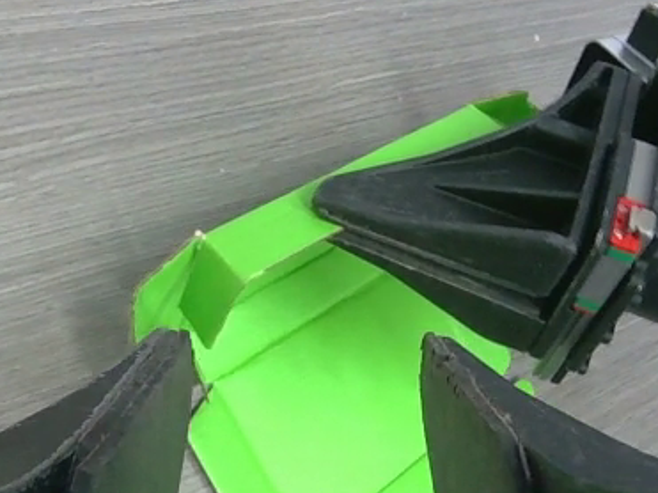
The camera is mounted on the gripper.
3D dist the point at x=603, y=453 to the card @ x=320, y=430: 22 centimetres
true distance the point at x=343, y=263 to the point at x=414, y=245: 11 centimetres
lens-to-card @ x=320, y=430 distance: 30 centimetres
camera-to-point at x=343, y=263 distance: 32 centimetres
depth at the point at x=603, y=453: 8 centimetres
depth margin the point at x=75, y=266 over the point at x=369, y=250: 5 centimetres
